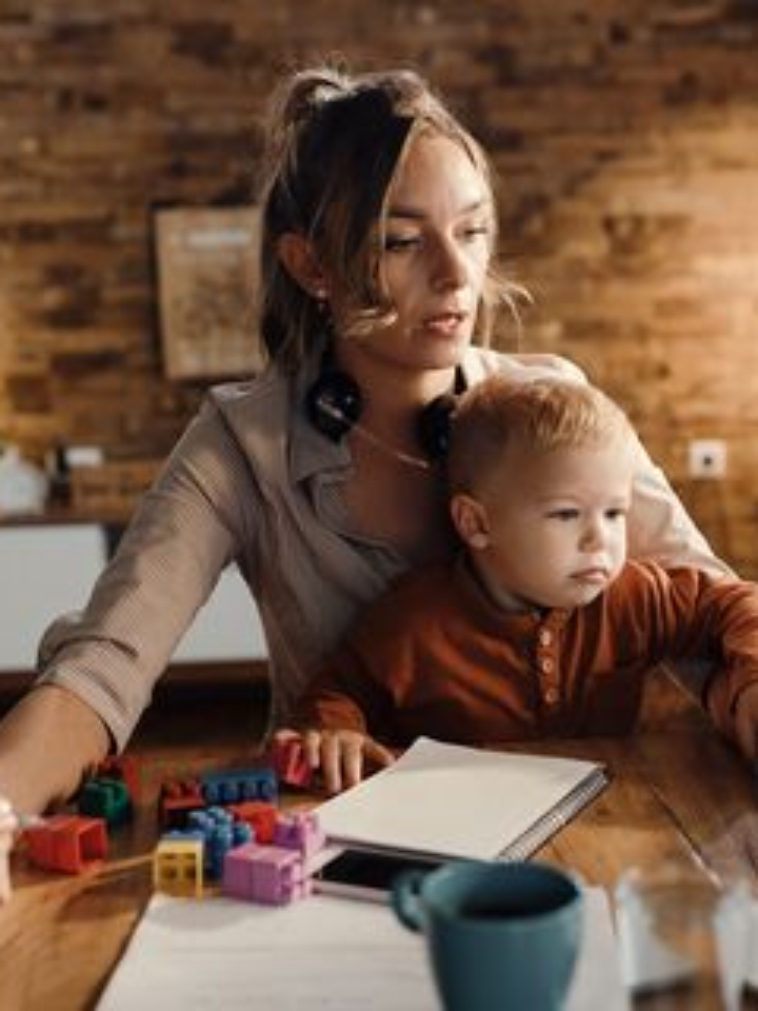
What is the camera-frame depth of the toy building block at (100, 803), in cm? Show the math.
Edge pixels: (74, 803), (131, 803)
Physical size parallel to the image plane ≈ 4.5 cm
Size in pixels = 131 − 74 = 57 px
Focal length ≈ 1630 px
Depth = focal length × physical size ÷ size in pixels = 1630 × 4.5 ÷ 57 = 128.7 cm
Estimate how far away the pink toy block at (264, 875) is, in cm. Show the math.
Edge pixels: (221, 876), (307, 875)
Physical size parallel to the image plane ≈ 5.9 cm
Size in pixels = √((307 − 221)² + (876 − 875)²) = 86 px
Depth = focal length × physical size ÷ size in pixels = 1630 × 5.9 ÷ 86 = 111.8 cm
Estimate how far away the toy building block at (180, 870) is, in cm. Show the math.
Edge pixels: (177, 835), (177, 897)
Physical size parallel to the image plane ≈ 4.3 cm
Size in pixels = 897 − 835 = 62 px
Depth = focal length × physical size ÷ size in pixels = 1630 × 4.3 ÷ 62 = 113.0 cm
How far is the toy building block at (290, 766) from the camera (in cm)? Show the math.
Edge pixels: (290, 737), (290, 788)
Physical size parallel to the image plane ≈ 4.3 cm
Size in pixels = 788 − 737 = 51 px
Depth = focal length × physical size ÷ size in pixels = 1630 × 4.3 ÷ 51 = 137.4 cm
